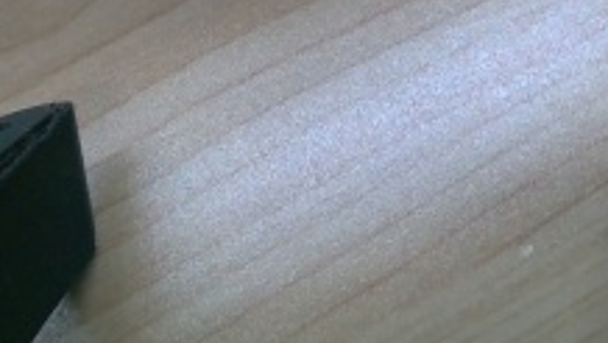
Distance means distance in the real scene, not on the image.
Say how far pixel x=352, y=6 is from pixel x=163, y=333. Use a full sentence.
The vector from pixel x=352, y=6 to pixel x=163, y=333 has a length of 6.4 cm.
Say how far pixel x=126, y=302 is from pixel x=135, y=71. Use a full sentence.
The vector from pixel x=126, y=302 to pixel x=135, y=71 has a length of 3.9 cm.
Say how far pixel x=330, y=129 is from pixel x=227, y=15. Use a full sentence.
The vector from pixel x=330, y=129 to pixel x=227, y=15 has a length of 2.9 cm.
Looking at this photo, what's the depth of pixel x=126, y=302? Use a full sentence.
The image puts pixel x=126, y=302 at a depth of 9.7 cm.
Determine whether pixel x=352, y=6 is located at a distance greater than 20 cm from the camera. Answer yes or no.
no
What is the distance between the camera and pixel x=163, y=333? Use a full sentence.
The distance between the lens and pixel x=163, y=333 is 9.6 cm.
Distance of pixel x=330, y=129 from the lens? Use a full sentence.
From where the picture was taken, pixel x=330, y=129 is about 10.3 cm away.
Depth of pixel x=227, y=15 from the viewer? Use a full sentence.
Pixel x=227, y=15 is at a depth of 11.0 cm.
